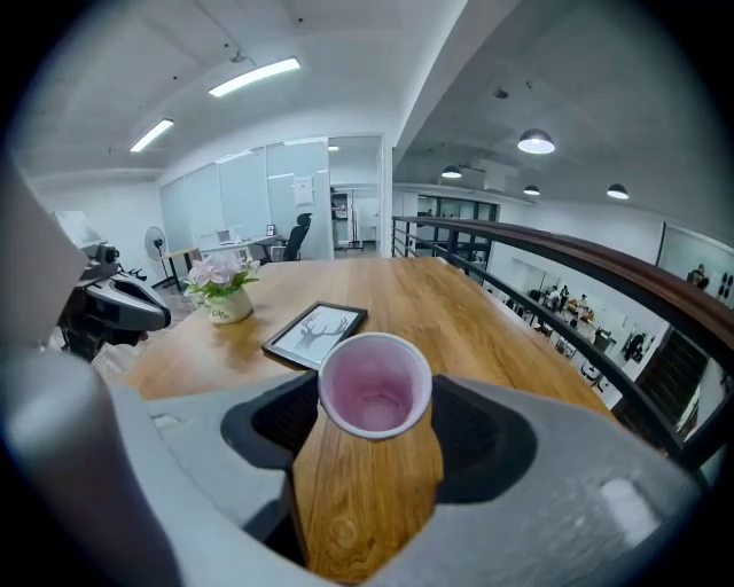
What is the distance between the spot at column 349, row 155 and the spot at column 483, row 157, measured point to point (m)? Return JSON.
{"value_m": 3.77}
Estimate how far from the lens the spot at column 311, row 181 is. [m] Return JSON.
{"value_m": 2.64}
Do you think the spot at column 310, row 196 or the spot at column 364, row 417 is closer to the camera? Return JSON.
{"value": "spot at column 364, row 417"}
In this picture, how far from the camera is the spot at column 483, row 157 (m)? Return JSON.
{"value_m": 3.68}
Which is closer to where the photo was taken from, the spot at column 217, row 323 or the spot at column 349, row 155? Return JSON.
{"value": "spot at column 217, row 323"}
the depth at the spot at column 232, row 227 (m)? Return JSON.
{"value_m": 2.21}
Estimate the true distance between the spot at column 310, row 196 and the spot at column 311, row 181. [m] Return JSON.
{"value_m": 0.26}
